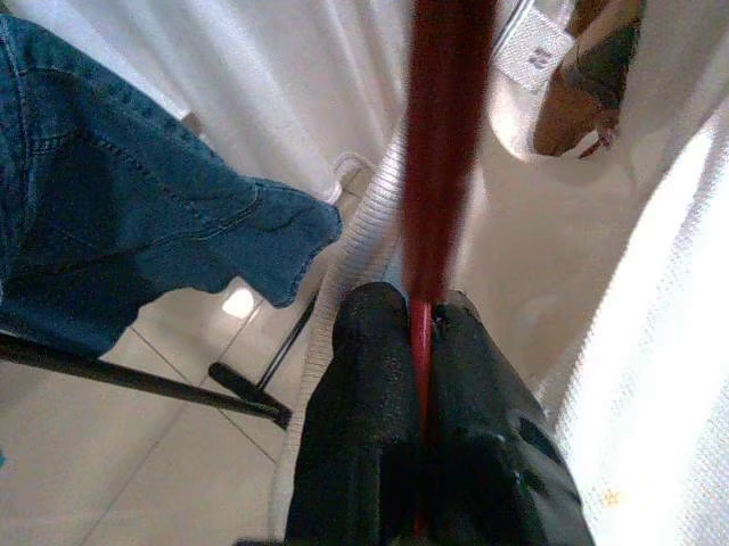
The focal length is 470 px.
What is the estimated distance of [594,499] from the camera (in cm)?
7.0

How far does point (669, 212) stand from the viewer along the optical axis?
0.269 feet

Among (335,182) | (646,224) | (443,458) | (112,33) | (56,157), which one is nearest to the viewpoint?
(443,458)

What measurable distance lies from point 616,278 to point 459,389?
3.9cm

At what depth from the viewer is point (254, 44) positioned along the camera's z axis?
1.646 feet

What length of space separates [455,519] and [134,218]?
413 mm

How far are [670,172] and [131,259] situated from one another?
48.4 centimetres

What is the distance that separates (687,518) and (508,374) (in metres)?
0.04

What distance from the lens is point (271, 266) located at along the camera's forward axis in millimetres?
470

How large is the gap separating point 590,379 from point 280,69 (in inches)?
21.54

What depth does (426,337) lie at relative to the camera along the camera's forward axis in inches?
2.87

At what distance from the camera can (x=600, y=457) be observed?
7.1 centimetres

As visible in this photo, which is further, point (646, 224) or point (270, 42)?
point (270, 42)

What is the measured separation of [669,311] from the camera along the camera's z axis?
78mm

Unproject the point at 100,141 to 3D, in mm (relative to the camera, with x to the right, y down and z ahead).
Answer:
(-186, -95, 318)

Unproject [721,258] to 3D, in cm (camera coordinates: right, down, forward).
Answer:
(6.2, -0.3, 7.9)

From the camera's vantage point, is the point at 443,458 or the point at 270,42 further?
the point at 270,42

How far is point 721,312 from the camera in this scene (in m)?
0.08

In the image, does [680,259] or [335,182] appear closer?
[680,259]

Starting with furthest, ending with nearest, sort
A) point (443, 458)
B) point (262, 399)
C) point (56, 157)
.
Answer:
1. point (262, 399)
2. point (56, 157)
3. point (443, 458)

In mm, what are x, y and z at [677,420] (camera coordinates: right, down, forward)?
(52, 24, 76)

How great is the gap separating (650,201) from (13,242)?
0.35m

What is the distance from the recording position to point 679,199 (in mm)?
82
